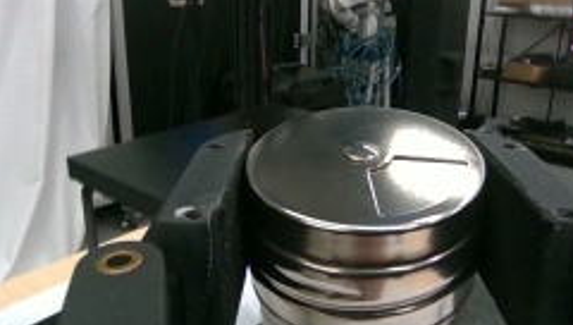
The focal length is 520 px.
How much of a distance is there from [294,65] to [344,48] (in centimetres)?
35.9

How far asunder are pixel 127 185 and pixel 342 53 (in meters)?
2.298

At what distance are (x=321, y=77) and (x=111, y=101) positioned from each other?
2.760 feet

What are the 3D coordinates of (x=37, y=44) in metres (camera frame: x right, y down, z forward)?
(-0.800, -0.382, 1.687)

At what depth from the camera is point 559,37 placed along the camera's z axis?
288.7cm

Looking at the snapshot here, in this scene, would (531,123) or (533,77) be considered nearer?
(533,77)

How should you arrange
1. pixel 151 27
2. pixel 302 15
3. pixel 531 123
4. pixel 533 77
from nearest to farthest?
pixel 151 27 → pixel 302 15 → pixel 533 77 → pixel 531 123

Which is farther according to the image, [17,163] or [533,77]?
[533,77]

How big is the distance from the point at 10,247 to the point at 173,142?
1615 mm

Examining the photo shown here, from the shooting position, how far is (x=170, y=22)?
6.742 feet

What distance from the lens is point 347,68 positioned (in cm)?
238.4

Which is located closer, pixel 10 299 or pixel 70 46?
pixel 10 299

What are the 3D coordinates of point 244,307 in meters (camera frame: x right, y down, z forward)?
(-0.043, 0.151, 0.551)

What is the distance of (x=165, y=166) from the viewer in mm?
329

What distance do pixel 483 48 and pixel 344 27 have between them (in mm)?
1061

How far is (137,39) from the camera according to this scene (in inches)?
77.68

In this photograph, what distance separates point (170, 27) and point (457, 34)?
1.313 meters

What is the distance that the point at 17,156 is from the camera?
1.715 metres

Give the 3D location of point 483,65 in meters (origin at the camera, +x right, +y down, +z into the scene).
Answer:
(1.235, -0.606, 3.171)

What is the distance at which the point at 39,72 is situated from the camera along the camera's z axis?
170.0cm

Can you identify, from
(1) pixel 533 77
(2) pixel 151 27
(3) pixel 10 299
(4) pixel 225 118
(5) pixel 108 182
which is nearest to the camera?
(5) pixel 108 182

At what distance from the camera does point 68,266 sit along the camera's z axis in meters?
0.664

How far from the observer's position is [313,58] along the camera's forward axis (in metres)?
2.633
